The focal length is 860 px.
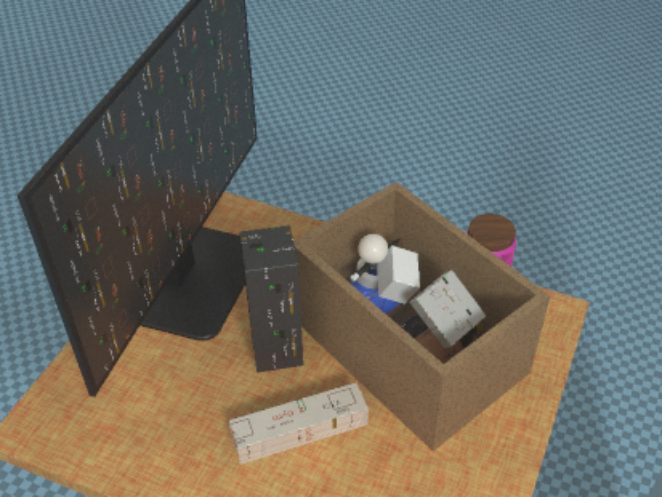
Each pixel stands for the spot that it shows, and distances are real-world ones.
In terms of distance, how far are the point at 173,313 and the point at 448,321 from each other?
428 millimetres

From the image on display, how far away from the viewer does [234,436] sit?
1.124 m

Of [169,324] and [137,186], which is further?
[169,324]

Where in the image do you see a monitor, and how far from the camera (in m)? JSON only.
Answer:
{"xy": [153, 188], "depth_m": 1.157}

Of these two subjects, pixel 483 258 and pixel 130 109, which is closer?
pixel 130 109

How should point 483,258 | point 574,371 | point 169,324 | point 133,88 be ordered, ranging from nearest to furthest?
point 133,88
point 483,258
point 169,324
point 574,371

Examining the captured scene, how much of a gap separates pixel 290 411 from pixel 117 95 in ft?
1.516

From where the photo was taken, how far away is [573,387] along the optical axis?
6.795 feet

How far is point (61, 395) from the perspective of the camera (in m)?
1.222

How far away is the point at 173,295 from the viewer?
133.7 centimetres

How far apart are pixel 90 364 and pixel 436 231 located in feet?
1.657

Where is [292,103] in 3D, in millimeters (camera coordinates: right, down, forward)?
(-129, -489, 2896)

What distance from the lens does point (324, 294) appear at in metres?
1.182

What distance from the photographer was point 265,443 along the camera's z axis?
3.689 ft

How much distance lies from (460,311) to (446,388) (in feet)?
0.452

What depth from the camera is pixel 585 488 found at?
1.881 m

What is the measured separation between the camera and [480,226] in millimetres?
1258

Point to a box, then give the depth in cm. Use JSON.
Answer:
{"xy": [298, 422], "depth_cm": 113.7}

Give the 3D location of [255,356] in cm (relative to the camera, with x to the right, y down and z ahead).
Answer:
(-10.6, 15.3, 121.6)
